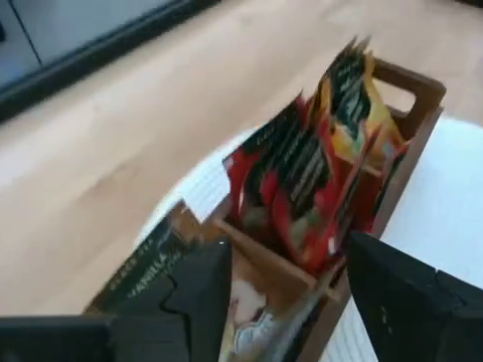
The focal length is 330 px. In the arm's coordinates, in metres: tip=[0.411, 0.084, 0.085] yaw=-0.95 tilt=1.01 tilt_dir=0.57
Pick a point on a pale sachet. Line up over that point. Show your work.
Pale sachet: pixel (149, 265)
Going straight down, the gripper lands at: (263, 318)
Offset right in the picture: about -0.050 m
Offset up in the picture: about 0.000 m
Picture right, in the arm's axes = (cos(yaw), sin(yaw)) = (cos(-0.95), sin(-0.95)) = (0.582, -0.813)
Picture up, in the arm's axes = (-sin(yaw), cos(yaw)) = (0.813, 0.582)
Move = offset right * picture right + offset up * picture up = -0.050 * (0.582, -0.813) + 0.000 * (0.813, 0.582) = (-0.029, 0.041) m
Target = tip + move = (0.411, 0.084) + (-0.029, 0.041) = (0.382, 0.125) m
Length of the move = sqrt((-0.029)^2 + 0.041^2) = 0.050 m
Lined up before moving (within 0.02 m)? 0.050 >= 0.02, so no
